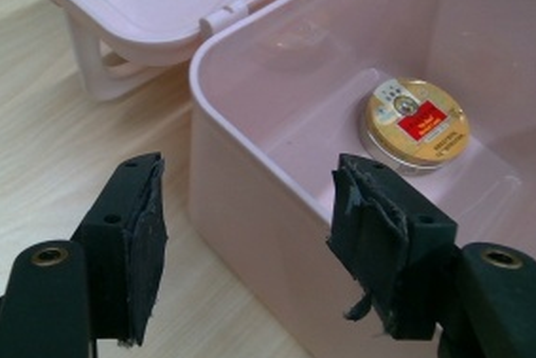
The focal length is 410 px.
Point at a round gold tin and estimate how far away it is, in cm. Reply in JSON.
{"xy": [415, 127], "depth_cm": 27.5}
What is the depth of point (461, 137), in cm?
27.4
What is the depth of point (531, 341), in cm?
5.2
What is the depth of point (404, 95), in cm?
28.7
